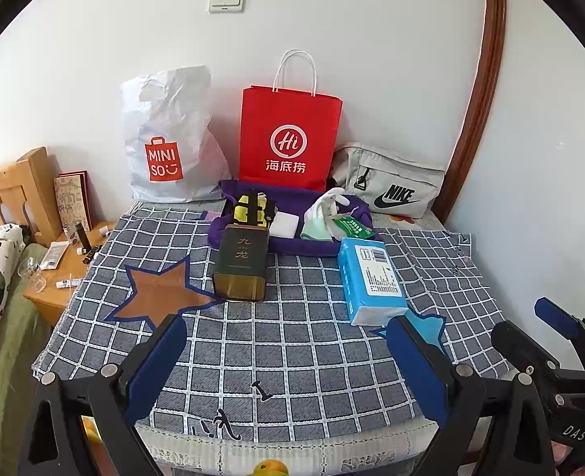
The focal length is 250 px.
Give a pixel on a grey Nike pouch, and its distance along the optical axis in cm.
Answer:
[393, 184], 62.7 cm

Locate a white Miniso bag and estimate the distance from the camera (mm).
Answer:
[169,139], 435 mm

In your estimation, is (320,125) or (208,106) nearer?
(208,106)

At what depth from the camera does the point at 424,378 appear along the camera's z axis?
0.070 metres

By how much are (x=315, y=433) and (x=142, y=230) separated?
0.490 metres

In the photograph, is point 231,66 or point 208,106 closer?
point 208,106

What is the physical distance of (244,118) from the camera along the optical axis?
519 mm

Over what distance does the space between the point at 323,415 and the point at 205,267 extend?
0.308 metres

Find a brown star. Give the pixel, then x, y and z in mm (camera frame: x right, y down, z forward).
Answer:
(158,294), at (-218, 91, 360)

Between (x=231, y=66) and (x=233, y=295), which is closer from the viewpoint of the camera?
(x=233, y=295)

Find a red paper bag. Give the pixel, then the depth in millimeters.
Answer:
(289, 139), 556 millimeters

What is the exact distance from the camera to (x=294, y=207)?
0.615 m

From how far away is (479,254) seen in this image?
0.655m

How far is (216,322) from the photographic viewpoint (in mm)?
345

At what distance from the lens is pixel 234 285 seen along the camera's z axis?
36.4 centimetres

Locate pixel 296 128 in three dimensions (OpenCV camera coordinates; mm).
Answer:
(10, -254, 540)

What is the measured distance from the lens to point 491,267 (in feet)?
1.952

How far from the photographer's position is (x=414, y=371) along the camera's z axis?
3.10 inches

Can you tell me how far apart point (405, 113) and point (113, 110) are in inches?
34.38

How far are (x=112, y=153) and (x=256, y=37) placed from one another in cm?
54.6

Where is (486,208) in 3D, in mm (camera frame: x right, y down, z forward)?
(629, -100, 627)

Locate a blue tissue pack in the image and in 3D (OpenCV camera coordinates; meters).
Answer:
(370,280), at (0.126, 0.067, 0.384)

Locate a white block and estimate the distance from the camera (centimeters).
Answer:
[285, 225], 50.7 centimeters
